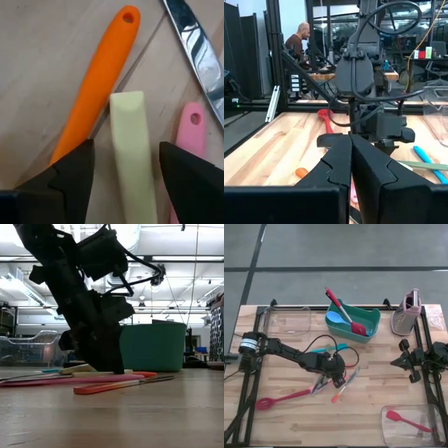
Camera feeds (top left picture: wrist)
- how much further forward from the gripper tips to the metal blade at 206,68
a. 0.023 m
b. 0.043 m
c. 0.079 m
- a.
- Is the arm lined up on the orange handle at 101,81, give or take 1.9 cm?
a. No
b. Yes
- a.
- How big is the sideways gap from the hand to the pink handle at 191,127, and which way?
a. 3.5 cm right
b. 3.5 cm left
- a.
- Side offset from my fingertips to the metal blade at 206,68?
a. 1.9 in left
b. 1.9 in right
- b.
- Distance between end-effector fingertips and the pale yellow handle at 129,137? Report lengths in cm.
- 1.5 cm
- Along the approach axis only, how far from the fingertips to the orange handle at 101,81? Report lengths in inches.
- 0.2 in
